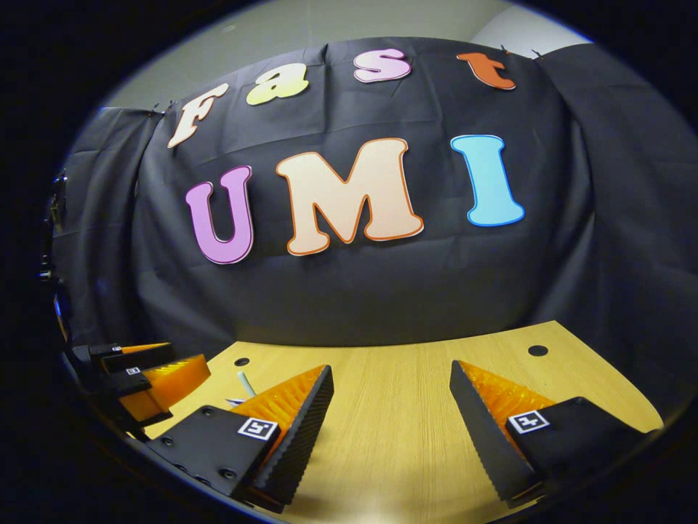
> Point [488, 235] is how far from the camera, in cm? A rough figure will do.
about 50 cm
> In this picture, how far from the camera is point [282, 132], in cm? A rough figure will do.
about 58 cm
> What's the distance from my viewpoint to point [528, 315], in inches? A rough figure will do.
about 20 in
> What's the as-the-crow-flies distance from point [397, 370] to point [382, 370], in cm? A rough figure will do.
about 4 cm
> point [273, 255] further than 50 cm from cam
yes
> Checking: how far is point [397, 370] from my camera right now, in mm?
about 479 mm
